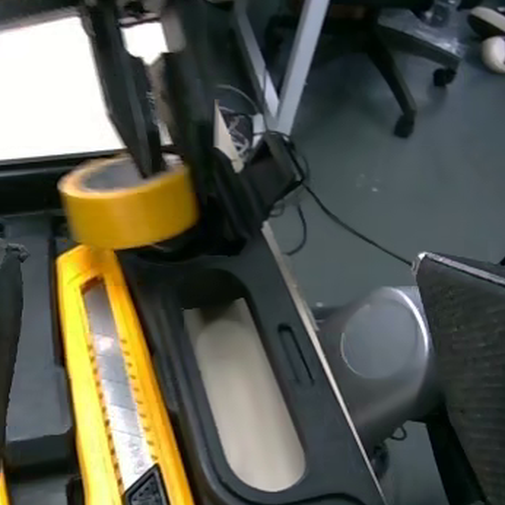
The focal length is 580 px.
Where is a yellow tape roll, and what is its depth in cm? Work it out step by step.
Position in the image: (117, 210)
Endpoints: (66, 212), (192, 191)
Span in pixels = √((192 - 66)² + (212 - 191)²) = 128 px
True span ≈ 4.9 cm
Depth = focal length · true span / span in pixels = 580 · 4.9 / 128 = 22.2 cm
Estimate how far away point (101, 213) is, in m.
0.208
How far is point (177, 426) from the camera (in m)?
0.203
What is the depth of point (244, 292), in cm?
23.6
